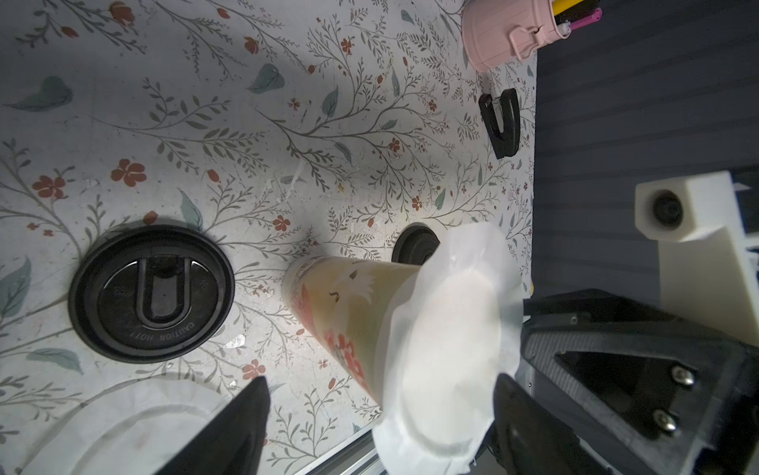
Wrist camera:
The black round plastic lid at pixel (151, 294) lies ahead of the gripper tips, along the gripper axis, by 76 millimetres.
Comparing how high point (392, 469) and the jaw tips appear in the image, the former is lower.
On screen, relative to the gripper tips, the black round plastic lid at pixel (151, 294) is higher.
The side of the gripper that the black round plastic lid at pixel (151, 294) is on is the left.
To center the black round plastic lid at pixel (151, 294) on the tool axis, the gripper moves 147 millimetres left and 20 millimetres down.
